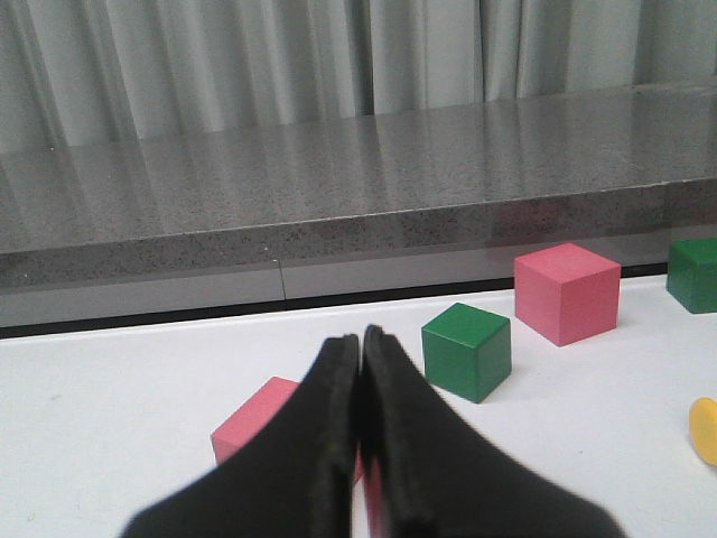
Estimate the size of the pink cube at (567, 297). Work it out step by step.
Actual span: about 9.2 cm
Edges: (567, 243), (567, 343)
Span in the image = 343 - 243 = 100 px
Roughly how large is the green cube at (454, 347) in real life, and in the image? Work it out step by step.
Actual span: about 7.3 cm
Edges: (422, 337), (511, 366)
Span in the image = sqrt((511 - 422)^2 + (366 - 337)^2) = 94 px
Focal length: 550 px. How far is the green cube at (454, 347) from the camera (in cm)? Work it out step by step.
Distance from the camera = focal length * actual span / span in the image = 550 * 7.3 / 94 = 42.7 cm
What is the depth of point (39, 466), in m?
0.398
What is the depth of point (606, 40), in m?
1.106
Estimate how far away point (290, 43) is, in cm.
110.6
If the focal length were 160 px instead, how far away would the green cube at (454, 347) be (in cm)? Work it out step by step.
Distance from the camera = focal length * actual span / span in the image = 160 * 7.3 / 94 = 12.4 cm
